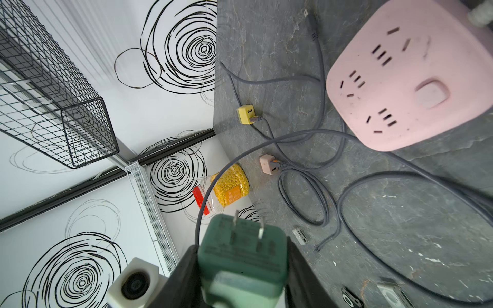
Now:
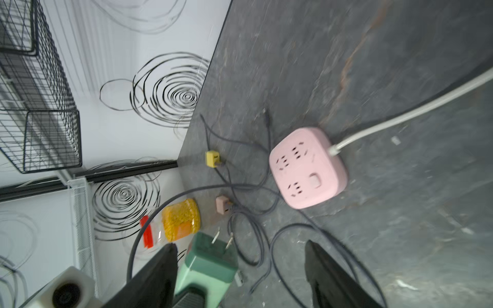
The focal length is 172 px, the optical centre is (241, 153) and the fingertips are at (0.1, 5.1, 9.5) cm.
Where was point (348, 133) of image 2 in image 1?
out of view
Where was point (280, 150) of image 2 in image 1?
[345, 64]
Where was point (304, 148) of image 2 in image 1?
[402, 38]
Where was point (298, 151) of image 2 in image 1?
[386, 49]
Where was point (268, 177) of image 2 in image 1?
[324, 117]
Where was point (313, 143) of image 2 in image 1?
[425, 19]
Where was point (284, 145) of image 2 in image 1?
[353, 51]
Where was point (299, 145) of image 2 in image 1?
[389, 37]
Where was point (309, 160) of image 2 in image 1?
[416, 56]
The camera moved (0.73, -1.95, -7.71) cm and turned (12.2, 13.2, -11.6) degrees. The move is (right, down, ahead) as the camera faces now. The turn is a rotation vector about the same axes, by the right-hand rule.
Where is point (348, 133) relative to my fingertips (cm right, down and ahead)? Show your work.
In image 1: out of view, so can't triangulate
Estimated depth ≈ 21.9 cm
Right of the camera = (x - centre x) × depth / focal length = (348 - 241) × 21.9 / 172 = 13.6 cm
Down from the camera = (y - centre y) × depth / focal length = (133 - 153) × 21.9 / 172 = -2.5 cm
From the fingertips = (right, down, depth) - fingertips = (13.6, -2.5, 21.9) - (0.1, 5.1, 9.5) = (13.5, -7.6, 12.4) cm
Between the fingers? no
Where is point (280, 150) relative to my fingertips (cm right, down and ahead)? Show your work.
In image 1: (345, 64)
Lens distortion: small, but non-square pixels can throw off triangulation
Estimated depth ≈ 27.6 cm
Right of the camera = (x - centre x) × depth / focal length = (280 - 241) × 27.6 / 172 = 6.3 cm
Down from the camera = (y - centre y) × depth / focal length = (150 - 153) × 27.6 / 172 = -0.5 cm
From the fingertips = (right, down, depth) - fingertips = (6.3, -0.5, 27.6) - (0.1, 5.1, 9.5) = (6.2, -5.6, 18.1) cm
Between the fingers? no
